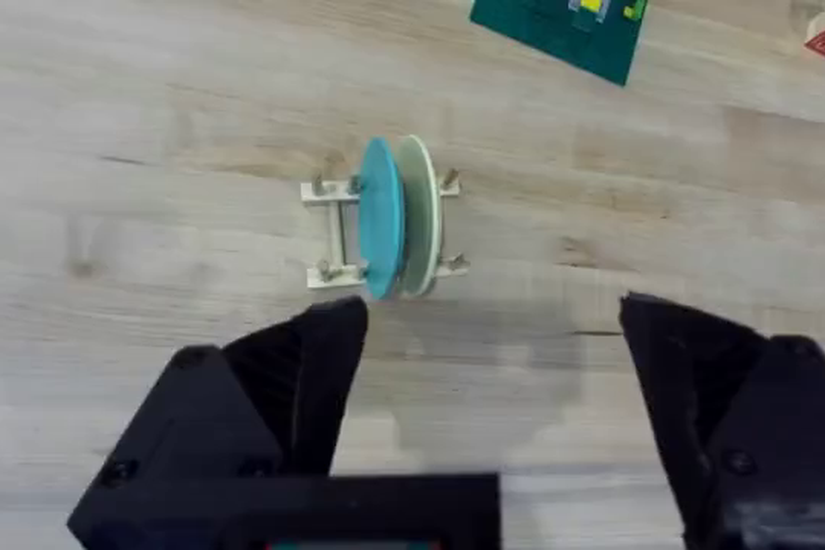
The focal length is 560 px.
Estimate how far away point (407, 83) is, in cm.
48.3
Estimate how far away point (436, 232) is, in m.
0.355
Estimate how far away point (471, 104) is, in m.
0.495
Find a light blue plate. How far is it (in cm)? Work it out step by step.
Pixel: (382, 193)
Edges: (381, 139), (381, 297)
Span in the image = 297 - 139 = 158 px
Real span ≈ 10.5 cm
Distance = focal length · real span / span in the image = 560 · 10.5 / 158 = 37.2 cm
